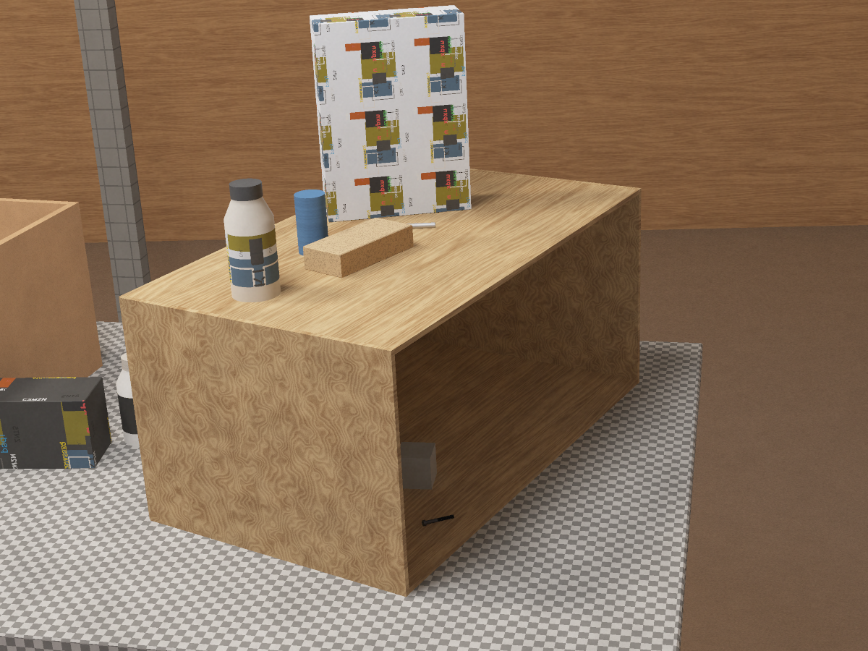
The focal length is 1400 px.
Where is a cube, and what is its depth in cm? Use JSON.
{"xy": [418, 465], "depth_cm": 143.2}
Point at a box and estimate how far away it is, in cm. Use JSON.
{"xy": [392, 112], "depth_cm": 148.8}
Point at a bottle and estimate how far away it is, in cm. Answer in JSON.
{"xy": [251, 244], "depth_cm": 128.0}
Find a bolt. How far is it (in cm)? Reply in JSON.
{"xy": [437, 520], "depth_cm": 137.3}
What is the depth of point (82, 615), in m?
1.261
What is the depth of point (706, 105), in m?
4.325
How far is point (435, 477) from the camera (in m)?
1.461
